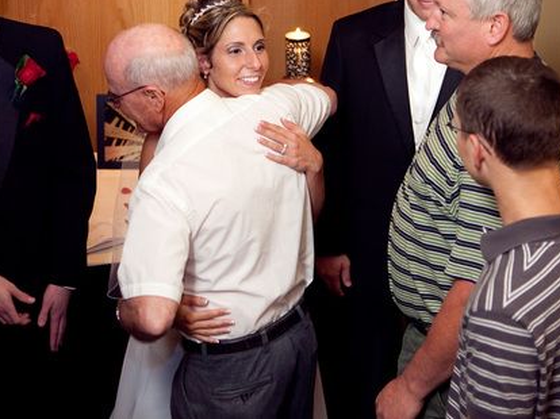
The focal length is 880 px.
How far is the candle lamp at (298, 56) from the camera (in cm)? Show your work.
Endpoints: (297, 27), (298, 78)
True size ~ 19.7 cm
Size in pixels = sqrt((298 - 297)**2 + (78 - 27)**2) = 51 px
Depth = focal length * true size / size in pixels = 880 * 19.7 / 51 = 339.9 cm
